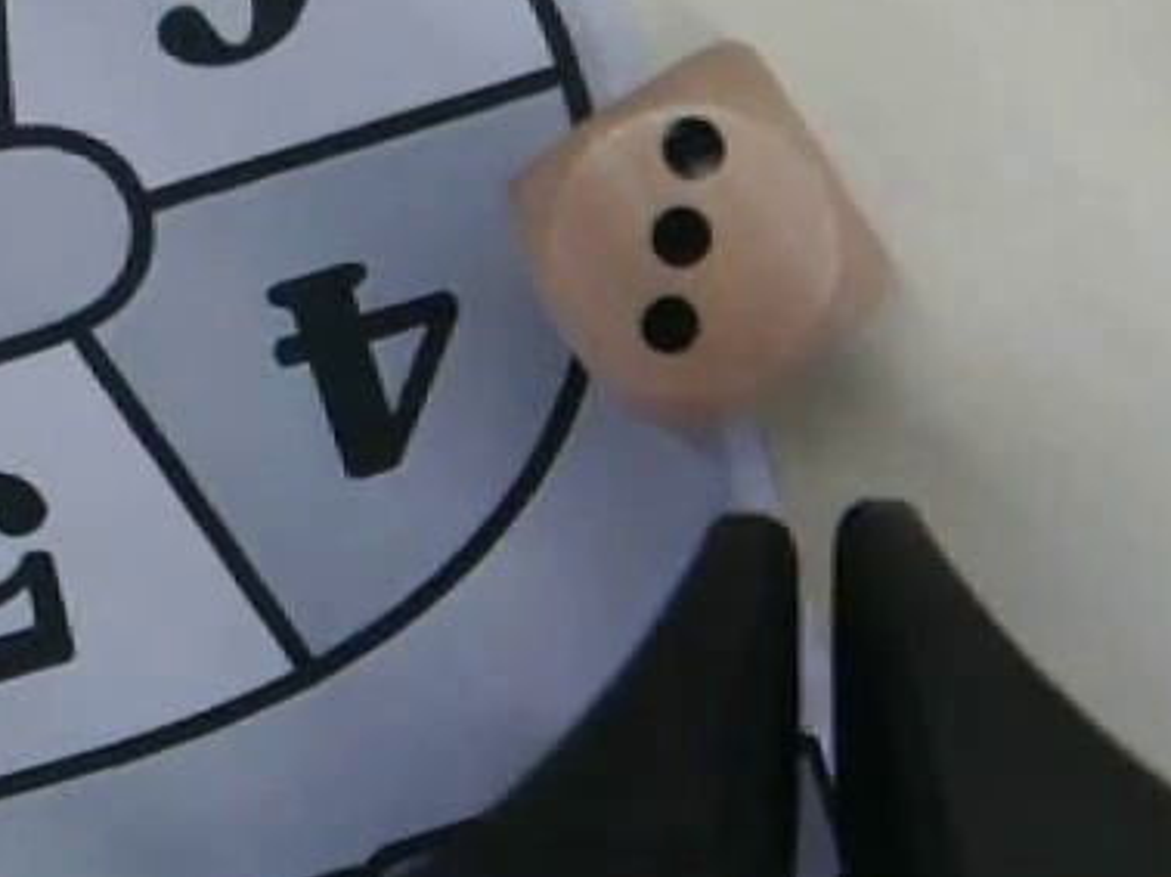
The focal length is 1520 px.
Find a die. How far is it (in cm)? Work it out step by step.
Position in the image: (698, 243)
Edge pixels: (606, 112), (785, 380)
Apparent span = sqrt((785 - 606)^2 + (380 - 112)^2) = 322 px
Physical span ≈ 2.9 cm
Depth = focal length * physical span / apparent span = 1520 * 2.9 / 322 = 13.7 cm
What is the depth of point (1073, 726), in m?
0.08
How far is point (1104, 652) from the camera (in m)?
0.17
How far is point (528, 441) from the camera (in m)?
0.17
